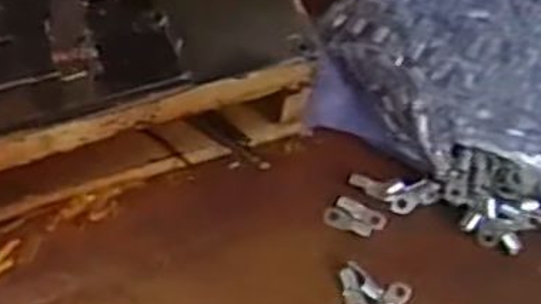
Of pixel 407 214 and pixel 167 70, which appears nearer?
pixel 167 70

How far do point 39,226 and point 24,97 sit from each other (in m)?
0.105

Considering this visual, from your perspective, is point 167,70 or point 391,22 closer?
point 167,70

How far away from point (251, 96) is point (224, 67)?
1.22 inches

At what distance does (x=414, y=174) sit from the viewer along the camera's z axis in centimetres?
54.3

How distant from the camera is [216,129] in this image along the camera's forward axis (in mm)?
525

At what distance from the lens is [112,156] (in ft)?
1.736

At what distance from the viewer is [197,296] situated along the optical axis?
0.507 meters

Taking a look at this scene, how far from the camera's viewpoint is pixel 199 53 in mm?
479

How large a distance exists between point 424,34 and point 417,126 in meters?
0.058

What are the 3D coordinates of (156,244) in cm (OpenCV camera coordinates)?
(-6.6, 5.4, 51.7)

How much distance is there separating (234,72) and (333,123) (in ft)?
0.299

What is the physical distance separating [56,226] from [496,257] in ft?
0.824

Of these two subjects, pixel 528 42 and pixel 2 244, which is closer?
pixel 2 244

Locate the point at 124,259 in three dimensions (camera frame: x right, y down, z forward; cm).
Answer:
(-8.3, 6.1, 51.0)

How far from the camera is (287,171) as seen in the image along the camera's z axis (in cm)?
54.2

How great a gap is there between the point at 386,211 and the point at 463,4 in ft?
0.456

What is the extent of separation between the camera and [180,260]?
515mm

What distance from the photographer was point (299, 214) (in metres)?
0.533

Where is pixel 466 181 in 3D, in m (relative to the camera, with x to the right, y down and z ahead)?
(0.112, 0.017, 0.538)

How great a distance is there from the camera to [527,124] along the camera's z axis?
0.544 meters
